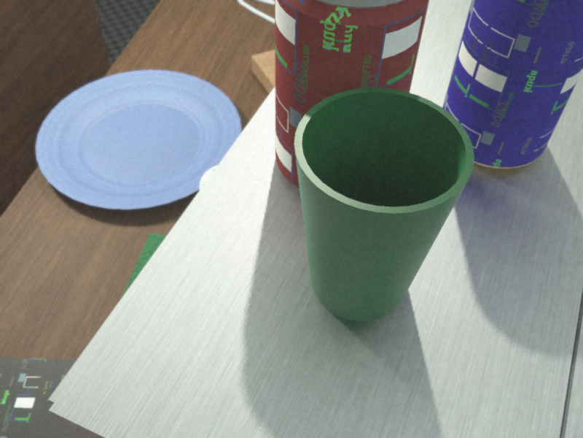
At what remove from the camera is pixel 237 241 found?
0.324 m

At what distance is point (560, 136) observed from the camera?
1.251ft

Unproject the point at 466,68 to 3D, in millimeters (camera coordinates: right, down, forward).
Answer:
(95, -82, 329)

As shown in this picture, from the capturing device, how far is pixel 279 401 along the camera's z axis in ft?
0.879

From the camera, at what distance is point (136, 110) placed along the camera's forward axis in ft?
2.725

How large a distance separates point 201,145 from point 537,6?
0.559 metres

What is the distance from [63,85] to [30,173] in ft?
0.561

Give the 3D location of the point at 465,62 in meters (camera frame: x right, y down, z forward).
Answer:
(0.094, -0.085, 0.328)

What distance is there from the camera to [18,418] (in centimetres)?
55.3

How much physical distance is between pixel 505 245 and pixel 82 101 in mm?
662

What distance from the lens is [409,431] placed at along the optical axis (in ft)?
0.856

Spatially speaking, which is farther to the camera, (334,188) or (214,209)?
(214,209)

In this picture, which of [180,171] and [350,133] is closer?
[350,133]

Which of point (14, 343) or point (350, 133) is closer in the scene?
point (350, 133)

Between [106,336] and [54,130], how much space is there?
0.571 m

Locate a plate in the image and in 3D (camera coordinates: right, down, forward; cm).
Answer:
[136,139], at (-20.3, -10.5, 79.5)

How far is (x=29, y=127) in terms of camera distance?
1.012m

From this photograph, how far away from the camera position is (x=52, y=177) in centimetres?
72.8
